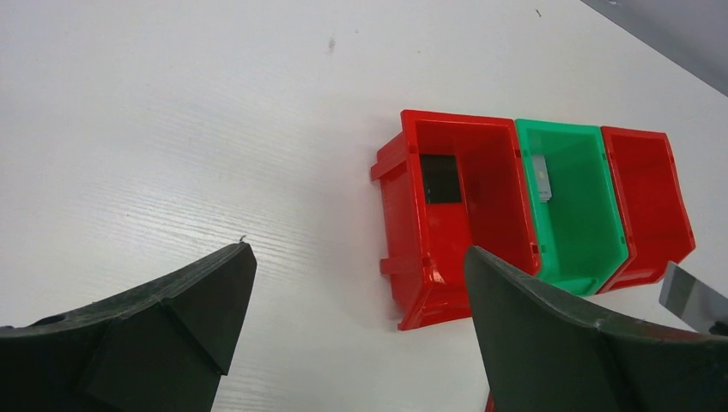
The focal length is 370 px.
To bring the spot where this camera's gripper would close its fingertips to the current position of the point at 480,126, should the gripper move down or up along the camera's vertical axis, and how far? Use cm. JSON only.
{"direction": "up", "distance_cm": 9.1}

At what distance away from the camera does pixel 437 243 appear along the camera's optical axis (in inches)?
14.94

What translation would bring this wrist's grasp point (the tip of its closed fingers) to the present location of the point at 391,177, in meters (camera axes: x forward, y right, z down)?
(0.183, 0.025, -0.046)

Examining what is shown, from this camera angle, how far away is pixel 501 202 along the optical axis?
35.6 cm

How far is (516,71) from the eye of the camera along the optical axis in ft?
1.555

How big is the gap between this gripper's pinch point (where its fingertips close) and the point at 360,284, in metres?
0.197

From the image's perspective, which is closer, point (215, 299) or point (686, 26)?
point (215, 299)

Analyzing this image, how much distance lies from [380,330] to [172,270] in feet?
0.597

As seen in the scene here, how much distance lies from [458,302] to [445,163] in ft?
0.496

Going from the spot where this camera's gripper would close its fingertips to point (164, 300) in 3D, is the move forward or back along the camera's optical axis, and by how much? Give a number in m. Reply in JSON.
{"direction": "back", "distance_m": 0.063}

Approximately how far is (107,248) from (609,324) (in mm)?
310

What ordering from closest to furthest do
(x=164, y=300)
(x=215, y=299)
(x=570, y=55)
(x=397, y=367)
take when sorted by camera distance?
(x=164, y=300) < (x=215, y=299) < (x=397, y=367) < (x=570, y=55)

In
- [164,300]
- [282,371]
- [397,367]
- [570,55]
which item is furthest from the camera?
[570,55]

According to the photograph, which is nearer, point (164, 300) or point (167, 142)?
point (164, 300)

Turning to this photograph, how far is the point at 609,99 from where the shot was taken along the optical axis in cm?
54.0

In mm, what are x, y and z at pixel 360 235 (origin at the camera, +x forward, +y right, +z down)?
(349, -8, 24)

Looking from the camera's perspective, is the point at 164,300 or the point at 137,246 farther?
the point at 137,246

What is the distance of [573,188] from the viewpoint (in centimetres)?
41.9

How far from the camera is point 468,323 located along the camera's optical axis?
14.80 inches

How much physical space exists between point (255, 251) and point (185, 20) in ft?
0.696

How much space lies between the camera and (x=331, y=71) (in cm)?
37.0

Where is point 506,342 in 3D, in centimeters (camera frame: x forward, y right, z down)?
(10.1, 3.7, 3.6)

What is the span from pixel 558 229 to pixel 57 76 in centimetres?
50.0

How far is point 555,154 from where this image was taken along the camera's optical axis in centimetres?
43.6

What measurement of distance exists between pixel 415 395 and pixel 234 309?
266 millimetres

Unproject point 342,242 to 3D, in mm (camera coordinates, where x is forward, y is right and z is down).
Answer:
(341, -24, 29)

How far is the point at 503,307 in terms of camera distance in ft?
0.339
